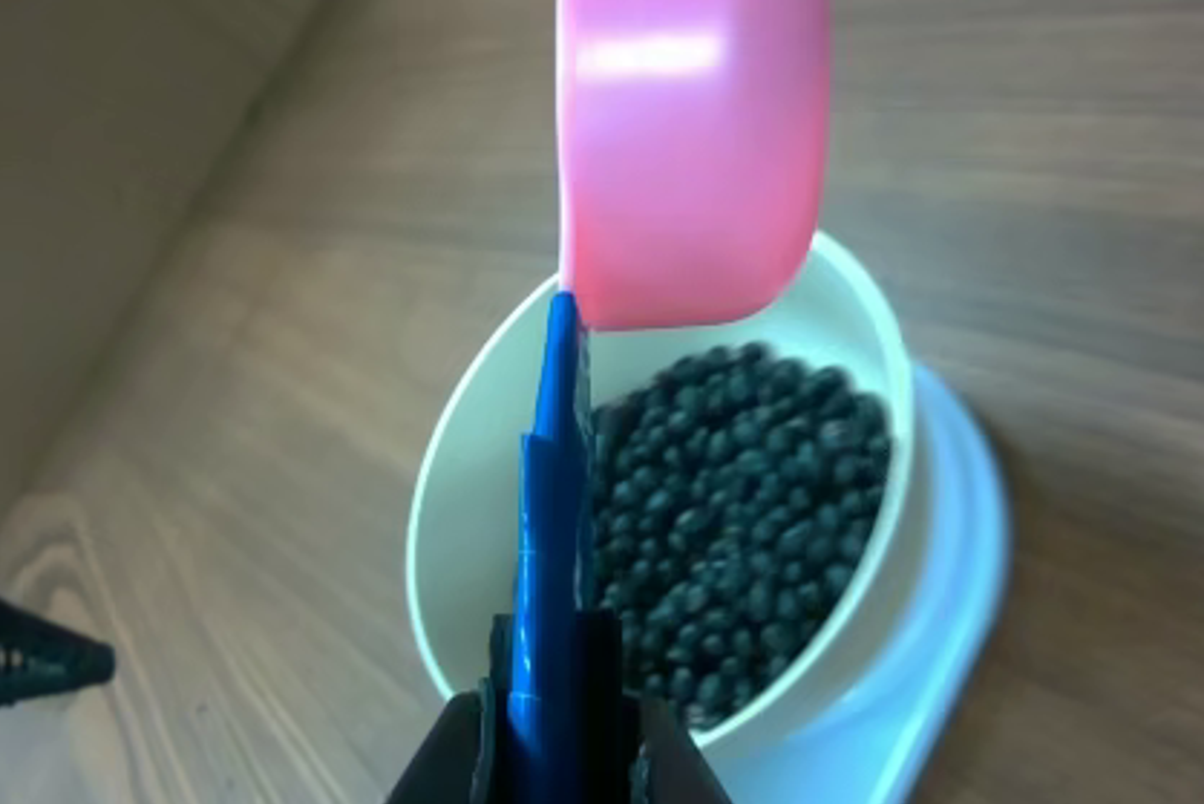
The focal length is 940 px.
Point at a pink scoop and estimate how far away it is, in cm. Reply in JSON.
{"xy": [695, 27], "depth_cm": 11.5}
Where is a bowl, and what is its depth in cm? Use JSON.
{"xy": [828, 324], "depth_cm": 29.7}
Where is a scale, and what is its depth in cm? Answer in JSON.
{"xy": [816, 791], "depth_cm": 26.9}
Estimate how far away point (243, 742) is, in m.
0.493
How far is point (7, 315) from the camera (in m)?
0.836
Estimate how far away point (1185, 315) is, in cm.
28.2
